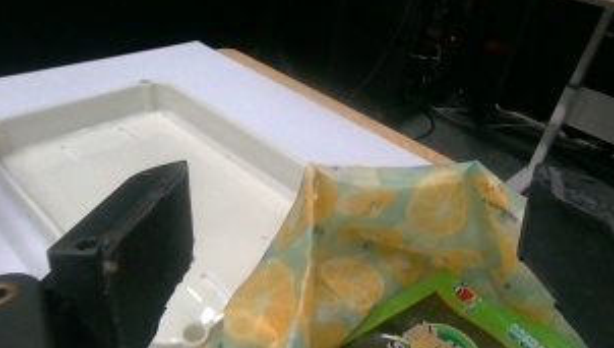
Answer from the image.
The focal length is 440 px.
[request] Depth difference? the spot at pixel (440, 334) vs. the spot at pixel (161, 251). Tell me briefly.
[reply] Roughly 0.212 m farther from the camera.
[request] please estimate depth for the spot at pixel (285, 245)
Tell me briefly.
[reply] Depth: 0.234 m.
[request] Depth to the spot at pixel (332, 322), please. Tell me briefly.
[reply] 0.270 m or so.
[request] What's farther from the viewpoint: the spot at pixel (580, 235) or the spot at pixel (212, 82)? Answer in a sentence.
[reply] I'd go with the spot at pixel (212, 82).
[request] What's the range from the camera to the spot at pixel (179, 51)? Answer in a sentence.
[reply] It's 0.700 m away.
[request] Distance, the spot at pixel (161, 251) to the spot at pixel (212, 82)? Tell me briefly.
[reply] Just about 0.574 m.
